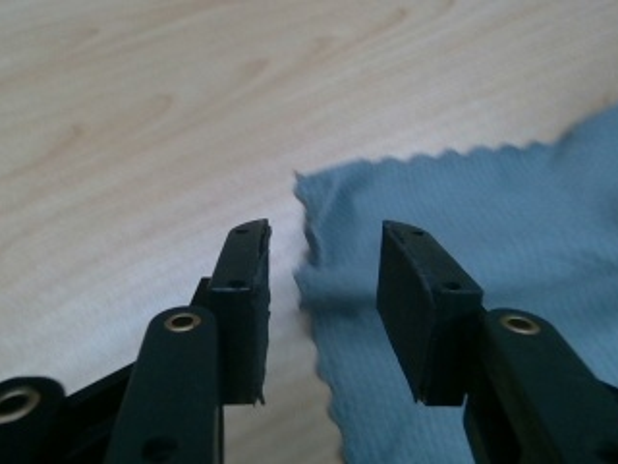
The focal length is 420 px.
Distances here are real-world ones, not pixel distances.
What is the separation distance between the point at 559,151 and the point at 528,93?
34 millimetres

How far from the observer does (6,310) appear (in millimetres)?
142

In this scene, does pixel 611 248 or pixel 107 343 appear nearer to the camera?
pixel 107 343

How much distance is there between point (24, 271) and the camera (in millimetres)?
149

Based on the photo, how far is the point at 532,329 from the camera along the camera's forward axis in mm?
70

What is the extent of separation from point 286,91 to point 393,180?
0.218 feet

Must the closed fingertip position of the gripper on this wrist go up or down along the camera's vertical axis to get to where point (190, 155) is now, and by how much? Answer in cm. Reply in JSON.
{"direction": "up", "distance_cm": 3.9}

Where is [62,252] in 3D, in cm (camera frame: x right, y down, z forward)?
(-9.4, 0.8, 15.3)

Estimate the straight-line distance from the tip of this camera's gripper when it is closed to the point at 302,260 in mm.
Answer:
45

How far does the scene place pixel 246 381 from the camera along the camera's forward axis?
7.8cm

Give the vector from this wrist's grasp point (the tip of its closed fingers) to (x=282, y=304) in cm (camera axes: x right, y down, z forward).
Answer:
(-1.3, 1.9, 3.6)

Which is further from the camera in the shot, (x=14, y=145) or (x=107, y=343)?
(x=14, y=145)

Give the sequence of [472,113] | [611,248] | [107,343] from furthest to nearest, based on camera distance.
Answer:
1. [472,113]
2. [611,248]
3. [107,343]

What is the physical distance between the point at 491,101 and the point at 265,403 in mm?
165

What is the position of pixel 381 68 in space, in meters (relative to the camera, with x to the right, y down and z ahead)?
(0.035, -0.080, 0.206)

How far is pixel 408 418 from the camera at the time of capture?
0.437 feet

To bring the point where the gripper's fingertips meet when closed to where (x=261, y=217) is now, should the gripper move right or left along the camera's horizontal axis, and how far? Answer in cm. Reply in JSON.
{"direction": "left", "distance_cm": 2.2}

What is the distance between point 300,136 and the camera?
0.604ft

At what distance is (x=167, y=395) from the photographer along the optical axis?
0.053m

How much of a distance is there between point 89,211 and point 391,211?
12.0 centimetres

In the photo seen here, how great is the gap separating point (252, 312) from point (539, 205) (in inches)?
5.68

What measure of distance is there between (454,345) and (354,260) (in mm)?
78

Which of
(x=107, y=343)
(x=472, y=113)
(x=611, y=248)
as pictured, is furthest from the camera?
(x=472, y=113)

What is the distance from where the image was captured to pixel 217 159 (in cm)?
17.6

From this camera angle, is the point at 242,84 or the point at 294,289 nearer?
the point at 294,289

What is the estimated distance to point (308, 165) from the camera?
6.97 inches

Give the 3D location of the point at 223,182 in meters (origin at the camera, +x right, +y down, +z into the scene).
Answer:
(-0.036, -0.020, 0.171)
